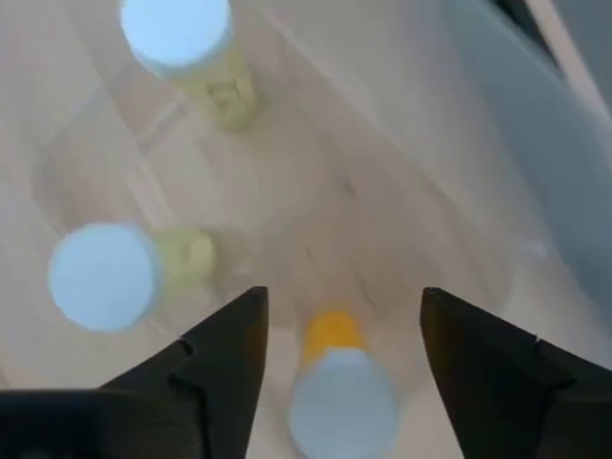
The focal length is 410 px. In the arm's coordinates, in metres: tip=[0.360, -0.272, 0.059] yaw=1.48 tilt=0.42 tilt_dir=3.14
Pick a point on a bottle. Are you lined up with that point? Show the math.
Bottle: at (179, 31)
Where the gripper would land: (343, 288)
Error right in the picture ~ -0.043 m
Error up in the picture ~ 0.068 m
Picture right, in the arm's axes = (cos(yaw), sin(yaw)) = (cos(1.48), sin(1.48)) = (0.091, 0.996)
Picture up, in the arm's axes = (-sin(yaw), cos(yaw)) = (-0.996, 0.091)
Move = error right * picture right + error up * picture up = -0.043 * (0.091, 0.996) + 0.068 * (-0.996, 0.091) = (-0.072, -0.037) m
Target = tip + move = (0.360, -0.272) + (-0.072, -0.037) = (0.288, -0.309) m
Length of the move = sqrt((-0.072)**2 + (-0.037)**2) = 0.081 m
Lined up (within 0.02 m)? 0.081 >= 0.02, so no
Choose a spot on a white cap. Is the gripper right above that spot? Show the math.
White cap: at (105, 274)
Where the gripper would land: (343, 288)
Error right in the picture ~ -0.066 m
Error up in the picture ~ 0.007 m
Picture right, in the arm's axes = (cos(yaw), sin(yaw)) = (cos(1.48), sin(1.48)) = (0.091, 0.996)
Picture up, in the arm's axes = (-sin(yaw), cos(yaw)) = (-0.996, 0.091)
Move = error right * picture right + error up * picture up = -0.066 * (0.091, 0.996) + 0.007 * (-0.996, 0.091) = (-0.013, -0.065) m
Target = tip + move = (0.360, -0.272) + (-0.013, -0.065) = (0.347, -0.337) m
Length of the move = sqrt((-0.013)**2 + (-0.065)**2) = 0.066 m
Lined up (within 0.02 m)? 0.066 >= 0.02, so no
